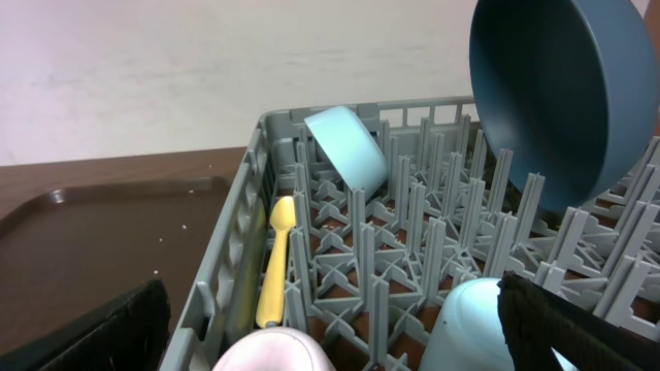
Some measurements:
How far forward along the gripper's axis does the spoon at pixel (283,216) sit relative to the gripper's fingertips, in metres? The fingertips would come level with the spoon at pixel (283,216) after a forward move of 0.25 metres.
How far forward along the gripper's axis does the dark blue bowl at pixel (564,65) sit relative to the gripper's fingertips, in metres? The fingertips would come level with the dark blue bowl at pixel (564,65) after a forward move of 0.25 metres.
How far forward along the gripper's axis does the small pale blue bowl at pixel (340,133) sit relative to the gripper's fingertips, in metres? The fingertips would come level with the small pale blue bowl at pixel (340,133) after a forward move of 0.27 metres.
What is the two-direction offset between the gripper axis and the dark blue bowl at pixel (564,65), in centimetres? Aligning the claw with the dark blue bowl at pixel (564,65) in the gripper frame takes 21 centimetres right and 4 centimetres up.
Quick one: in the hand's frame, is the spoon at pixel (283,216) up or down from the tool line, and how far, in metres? For the arm to point straight at the spoon at pixel (283,216), its up/down shift in the tool frame is 0.11 metres down.
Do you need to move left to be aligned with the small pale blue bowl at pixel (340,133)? no
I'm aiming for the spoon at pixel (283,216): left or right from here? With the gripper as reference, the spoon at pixel (283,216) sits to the left.
